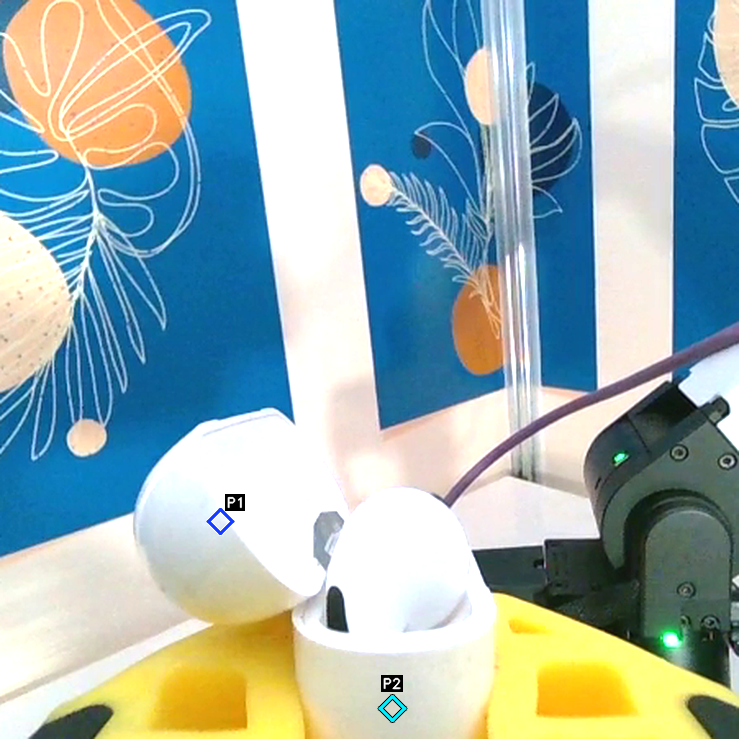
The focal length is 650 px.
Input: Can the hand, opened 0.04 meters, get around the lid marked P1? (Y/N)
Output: Y
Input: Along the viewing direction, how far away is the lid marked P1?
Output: About 0.062 meters
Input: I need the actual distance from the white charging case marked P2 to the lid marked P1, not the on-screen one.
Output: About 0.023 meters
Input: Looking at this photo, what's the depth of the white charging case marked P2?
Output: About 0.057 meters
